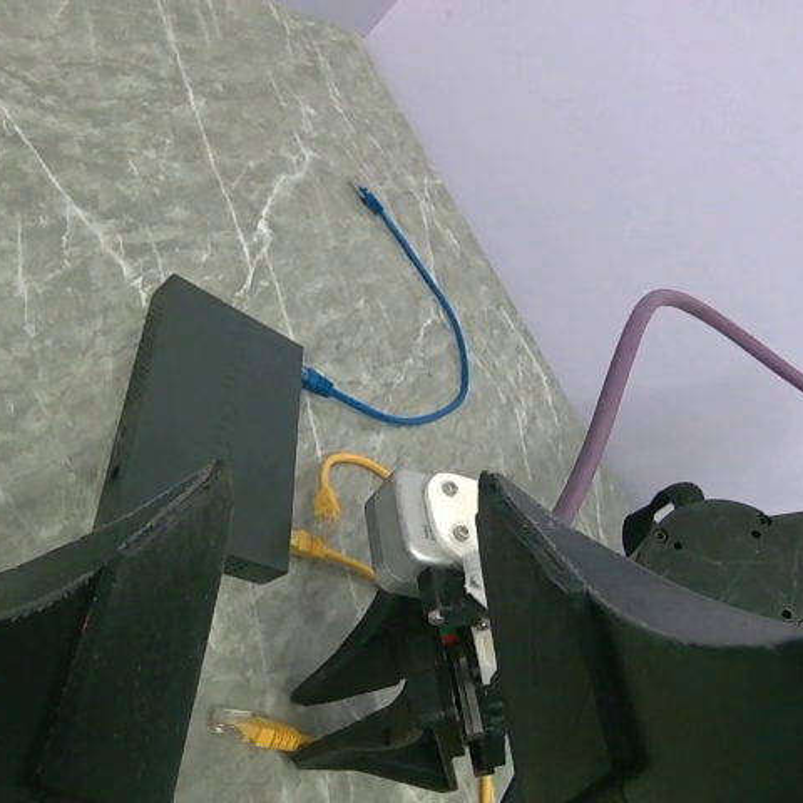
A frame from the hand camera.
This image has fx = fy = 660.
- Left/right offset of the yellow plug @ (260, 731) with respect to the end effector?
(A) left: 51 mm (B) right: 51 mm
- (A)
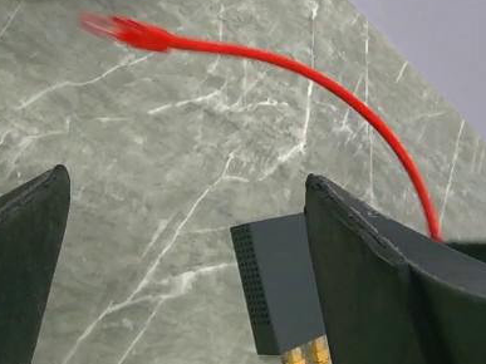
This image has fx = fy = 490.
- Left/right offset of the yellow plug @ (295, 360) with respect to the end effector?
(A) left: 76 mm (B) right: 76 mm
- (B)
